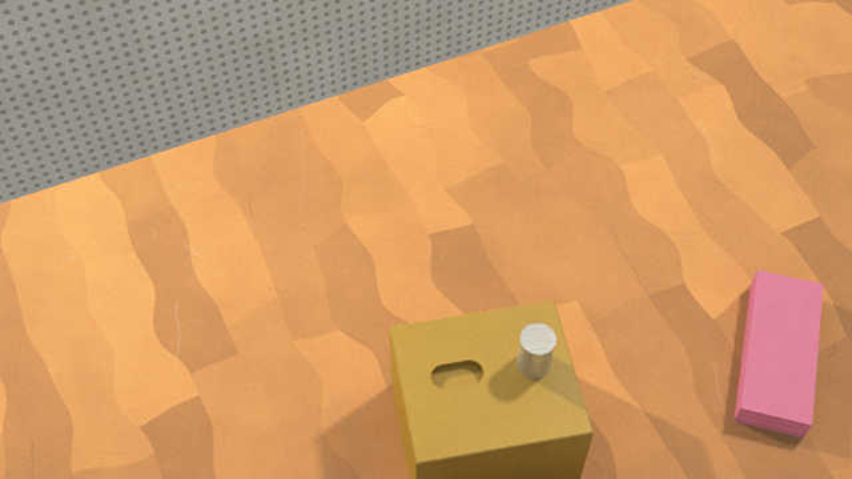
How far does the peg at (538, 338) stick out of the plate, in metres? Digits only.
0.019

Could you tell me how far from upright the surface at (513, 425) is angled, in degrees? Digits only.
90

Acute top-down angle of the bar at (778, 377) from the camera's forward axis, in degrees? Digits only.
15

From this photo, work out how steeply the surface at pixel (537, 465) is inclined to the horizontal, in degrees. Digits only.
90

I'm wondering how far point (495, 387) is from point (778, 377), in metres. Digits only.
0.130

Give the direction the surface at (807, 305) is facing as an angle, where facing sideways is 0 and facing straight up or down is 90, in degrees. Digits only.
90

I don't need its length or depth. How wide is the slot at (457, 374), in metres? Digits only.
0.011

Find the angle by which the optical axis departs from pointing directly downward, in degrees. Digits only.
35

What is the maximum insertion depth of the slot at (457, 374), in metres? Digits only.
0.004

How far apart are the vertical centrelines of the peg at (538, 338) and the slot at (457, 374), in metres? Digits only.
0.030

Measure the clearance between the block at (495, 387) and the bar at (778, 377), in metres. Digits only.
0.072

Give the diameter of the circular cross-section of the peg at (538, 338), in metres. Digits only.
0.013

